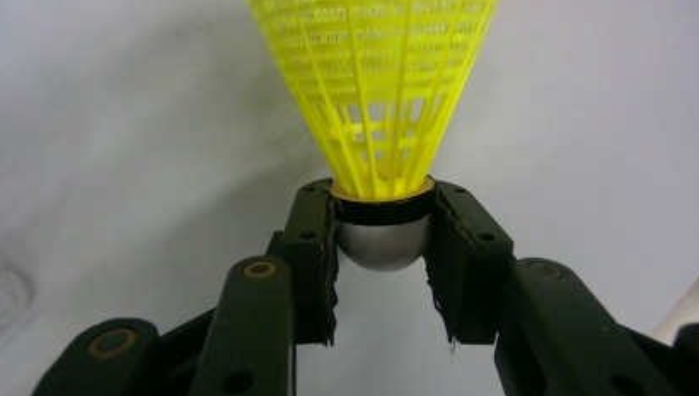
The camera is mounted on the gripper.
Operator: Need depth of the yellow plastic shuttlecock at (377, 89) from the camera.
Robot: 6.6 cm
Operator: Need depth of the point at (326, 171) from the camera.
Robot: 13.1 cm
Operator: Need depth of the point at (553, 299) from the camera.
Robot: 6.2 cm
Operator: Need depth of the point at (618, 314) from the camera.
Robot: 16.2 cm
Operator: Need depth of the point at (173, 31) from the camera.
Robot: 11.8 cm
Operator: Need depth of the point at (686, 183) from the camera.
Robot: 16.6 cm
